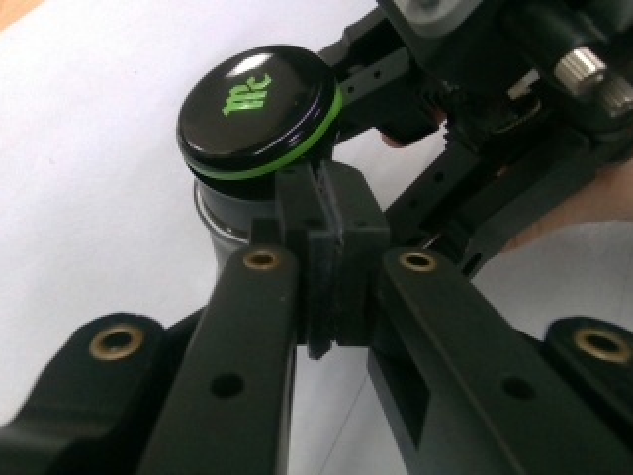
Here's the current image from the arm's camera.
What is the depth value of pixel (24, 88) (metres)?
0.242 m
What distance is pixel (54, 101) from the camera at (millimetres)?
239 mm
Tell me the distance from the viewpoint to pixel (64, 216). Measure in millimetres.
206 mm
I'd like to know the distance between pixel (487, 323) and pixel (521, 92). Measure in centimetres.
7.1 cm
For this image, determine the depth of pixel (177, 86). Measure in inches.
10.0 in
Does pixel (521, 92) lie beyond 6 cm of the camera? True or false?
true
